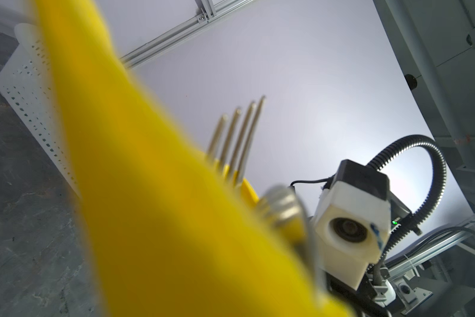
1. What distance is the white perforated basket at <21, 82> from the robot's fingertips?
(A) 119 millimeters
(B) 230 millimeters
(C) 444 millimeters
(D) 857 millimeters
(C)
